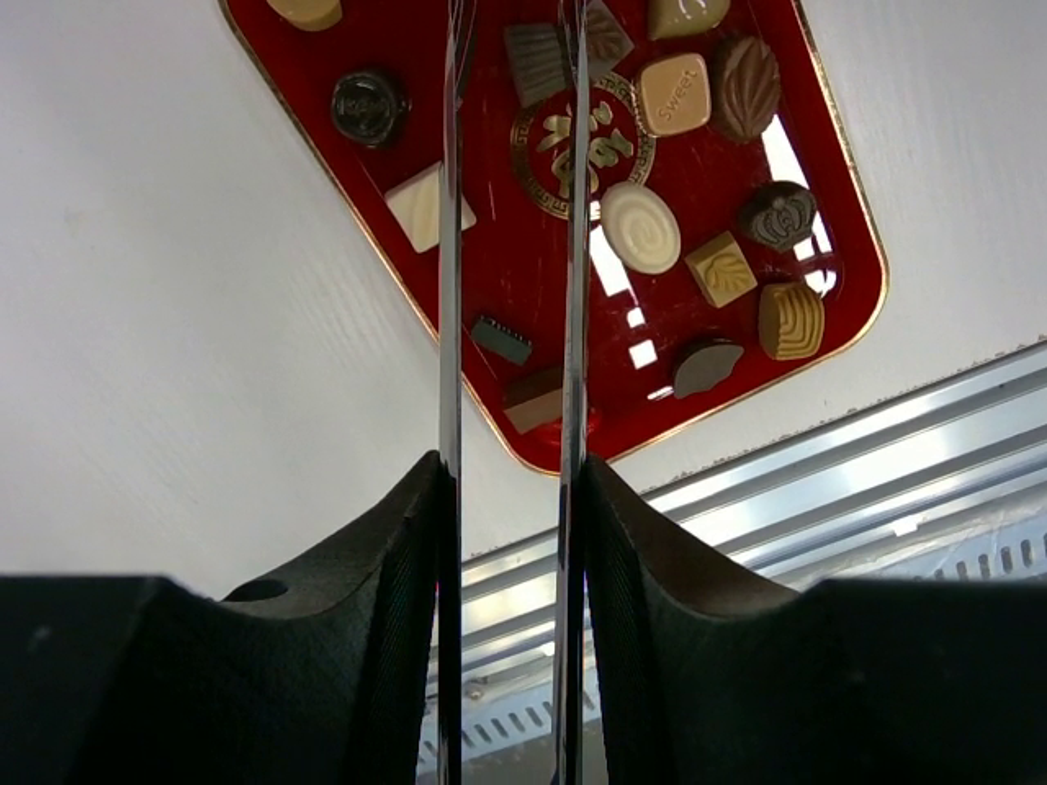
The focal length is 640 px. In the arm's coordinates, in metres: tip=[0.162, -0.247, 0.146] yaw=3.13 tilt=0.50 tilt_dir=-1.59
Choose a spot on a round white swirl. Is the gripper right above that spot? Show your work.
Round white swirl: at (642, 228)
Where the gripper would land: (510, 330)
Gap right in the image ≈ 0.050 m
Gap up in the image ≈ 0.043 m
Image right, in the arm's axes = (cos(yaw), sin(yaw)) = (cos(3.13), sin(3.13)) = (-1.000, 0.012)
Image up, in the arm's axes = (-sin(yaw), cos(yaw)) = (-0.012, -1.000)
Move = gap right × image right + gap up × image up = 0.050 × (-1.000, 0.012) + 0.043 × (-0.012, -1.000) = (-0.051, -0.042) m
Goal = tip + move = (0.162, -0.247) + (-0.051, -0.042) = (0.111, -0.289) m
Distance to move = √((-0.051)² + (-0.042)²) = 0.066 m
Lined up (within 0.02 m)? 0.066 ≥ 0.02, so no
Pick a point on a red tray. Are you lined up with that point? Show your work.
Red tray: at (514, 252)
Where the gripper would land: (510, 330)
Gap right in the image ≈ 0.002 m
Gap up in the image ≈ 0.031 m
Image right, in the arm's axes = (cos(yaw), sin(yaw)) = (cos(3.13), sin(3.13)) = (-1.000, 0.012)
Image up, in the arm's axes = (-sin(yaw), cos(yaw)) = (-0.012, -1.000)
Move = gap right × image right + gap up × image up = 0.002 × (-1.000, 0.012) + 0.031 × (-0.012, -1.000) = (-0.002, -0.031) m
Goal = tip + move = (0.162, -0.247) + (-0.002, -0.031) = (0.160, -0.278) m
Distance to move = √((-0.002)² + (-0.031)²) = 0.031 m
Lined up (within 0.02 m)? 0.031 ≥ 0.02, so no
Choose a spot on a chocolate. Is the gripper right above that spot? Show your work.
Chocolate: at (746, 82)
Where the gripper would land: (510, 330)
Gap right in the image ≈ 0.082 m
Gap up in the image ≈ 0.093 m
Image right, in the arm's axes = (cos(yaw), sin(yaw)) = (cos(3.13), sin(3.13)) = (-1.000, 0.012)
Image up, in the arm's axes = (-sin(yaw), cos(yaw)) = (-0.012, -1.000)
Move = gap right × image right + gap up × image up = 0.082 × (-1.000, 0.012) + 0.093 × (-0.012, -1.000) = (-0.083, -0.092) m
Goal = tip + move = (0.162, -0.247) + (-0.083, -0.092) = (0.079, -0.339) m
Distance to move = √((-0.083)² + (-0.092)²) = 0.124 m
Lined up (within 0.02 m)? 0.124 ≥ 0.02, so no
